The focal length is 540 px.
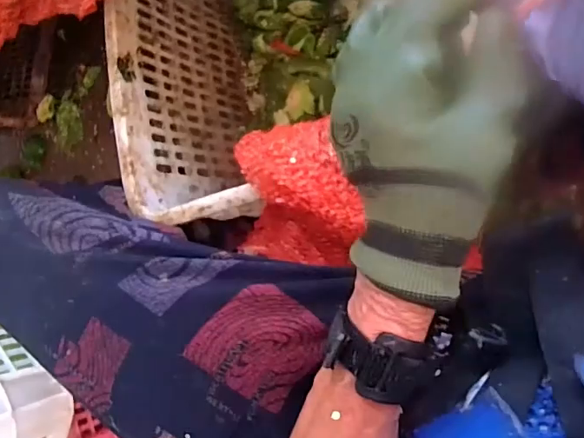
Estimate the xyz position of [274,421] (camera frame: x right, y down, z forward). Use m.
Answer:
(-0.017, 0.125, 0.320)

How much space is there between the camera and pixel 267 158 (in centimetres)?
40.5

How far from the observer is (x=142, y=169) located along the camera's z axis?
51.8 centimetres

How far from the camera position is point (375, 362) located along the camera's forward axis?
24.0 centimetres

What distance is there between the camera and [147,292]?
1.061ft

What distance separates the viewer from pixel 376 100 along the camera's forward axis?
21.1 centimetres

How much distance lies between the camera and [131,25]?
540mm

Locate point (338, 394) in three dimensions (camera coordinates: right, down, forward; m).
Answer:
(0.019, 0.086, 0.255)

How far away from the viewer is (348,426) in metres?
0.252

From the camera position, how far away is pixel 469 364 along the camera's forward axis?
267 millimetres

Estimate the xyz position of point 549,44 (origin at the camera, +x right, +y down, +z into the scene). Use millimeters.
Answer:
(115, -82, 216)

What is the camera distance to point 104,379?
32.7 cm
